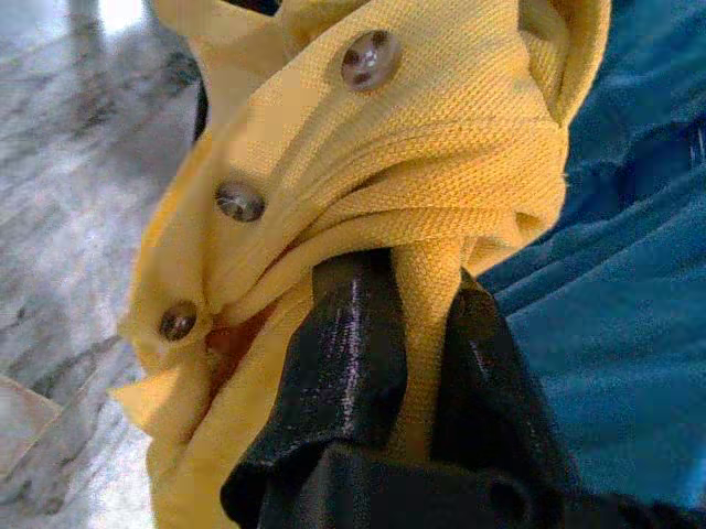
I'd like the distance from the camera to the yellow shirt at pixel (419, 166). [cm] 7.3 centimeters.
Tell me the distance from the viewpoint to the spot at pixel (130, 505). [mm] 595 millimeters.
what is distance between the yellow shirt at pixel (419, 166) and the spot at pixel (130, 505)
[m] 0.698 meters.
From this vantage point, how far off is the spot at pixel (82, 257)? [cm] 76.8 centimeters.
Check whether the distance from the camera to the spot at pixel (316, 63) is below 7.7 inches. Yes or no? Yes.
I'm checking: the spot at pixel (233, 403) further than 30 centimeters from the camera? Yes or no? No.
